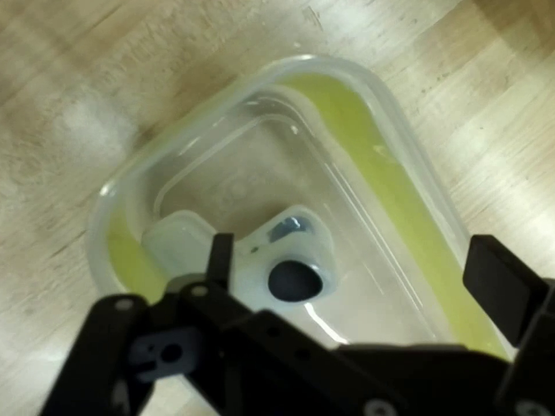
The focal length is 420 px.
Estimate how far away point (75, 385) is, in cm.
8.1
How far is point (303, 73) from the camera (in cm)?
19.3
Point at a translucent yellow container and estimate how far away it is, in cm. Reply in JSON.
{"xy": [291, 168], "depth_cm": 20.6}
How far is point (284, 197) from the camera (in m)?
0.210
